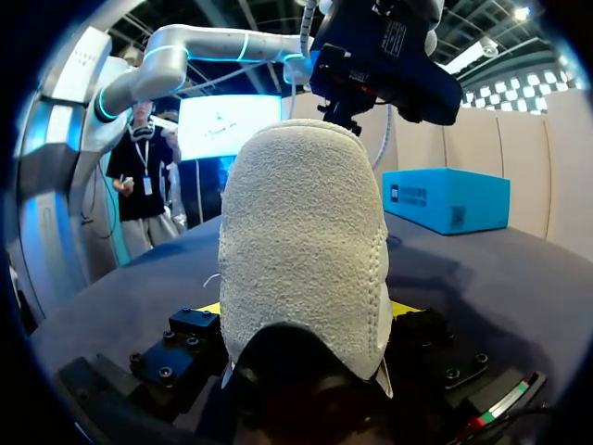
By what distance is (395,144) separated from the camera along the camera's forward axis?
5.277 ft

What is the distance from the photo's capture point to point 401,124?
154.3 centimetres

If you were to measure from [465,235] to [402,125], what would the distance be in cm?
167.7

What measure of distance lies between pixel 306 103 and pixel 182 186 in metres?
1.782

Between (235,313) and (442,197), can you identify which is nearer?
(235,313)

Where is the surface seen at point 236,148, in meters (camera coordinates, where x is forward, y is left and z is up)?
(1.647, 0.687, 0.750)

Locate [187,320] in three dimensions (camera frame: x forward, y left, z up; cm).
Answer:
(7.0, 5.6, -4.2)

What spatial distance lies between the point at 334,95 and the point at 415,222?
431 millimetres

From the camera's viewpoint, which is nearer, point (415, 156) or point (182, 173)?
point (415, 156)

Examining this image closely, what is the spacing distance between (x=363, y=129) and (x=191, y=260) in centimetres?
186.3

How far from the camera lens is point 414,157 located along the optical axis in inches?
65.07

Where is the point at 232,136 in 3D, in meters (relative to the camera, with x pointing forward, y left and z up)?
(1.597, 0.731, 0.863)

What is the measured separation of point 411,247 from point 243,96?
198.0 cm

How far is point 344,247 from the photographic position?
0.151ft

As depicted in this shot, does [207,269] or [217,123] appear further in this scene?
[217,123]

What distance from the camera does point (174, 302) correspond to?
0.159 meters

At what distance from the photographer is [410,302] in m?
0.157

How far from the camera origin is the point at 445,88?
2.98 inches

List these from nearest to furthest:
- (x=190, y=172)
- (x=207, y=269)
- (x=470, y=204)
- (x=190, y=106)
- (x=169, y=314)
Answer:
(x=169, y=314)
(x=207, y=269)
(x=470, y=204)
(x=190, y=106)
(x=190, y=172)

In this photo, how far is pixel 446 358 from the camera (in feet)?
0.149

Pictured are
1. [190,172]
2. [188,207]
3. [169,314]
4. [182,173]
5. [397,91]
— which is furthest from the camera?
[188,207]

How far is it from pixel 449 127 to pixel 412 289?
2.439 m

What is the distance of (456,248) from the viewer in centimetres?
26.5
